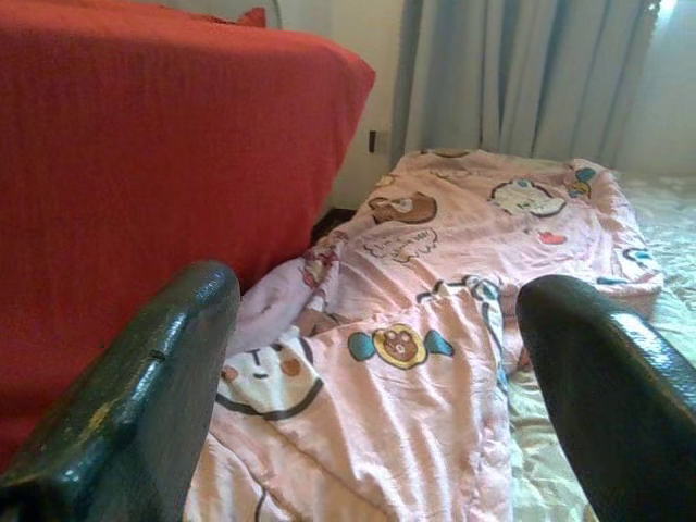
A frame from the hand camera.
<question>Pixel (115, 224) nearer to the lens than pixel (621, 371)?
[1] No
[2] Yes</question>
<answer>[1] No</answer>
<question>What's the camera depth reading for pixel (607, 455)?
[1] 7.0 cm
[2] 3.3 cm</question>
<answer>[1] 7.0 cm</answer>
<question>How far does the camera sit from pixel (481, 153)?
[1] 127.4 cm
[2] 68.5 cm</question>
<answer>[1] 127.4 cm</answer>
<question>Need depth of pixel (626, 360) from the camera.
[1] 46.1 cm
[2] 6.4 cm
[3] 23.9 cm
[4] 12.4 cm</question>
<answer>[2] 6.4 cm</answer>
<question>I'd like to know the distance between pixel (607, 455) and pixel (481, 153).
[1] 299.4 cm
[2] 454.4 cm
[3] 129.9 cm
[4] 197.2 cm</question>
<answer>[3] 129.9 cm</answer>
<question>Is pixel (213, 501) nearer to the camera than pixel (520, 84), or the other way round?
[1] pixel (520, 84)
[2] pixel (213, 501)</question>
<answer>[2] pixel (213, 501)</answer>
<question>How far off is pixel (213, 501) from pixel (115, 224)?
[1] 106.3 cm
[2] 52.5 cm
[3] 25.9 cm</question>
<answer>[3] 25.9 cm</answer>
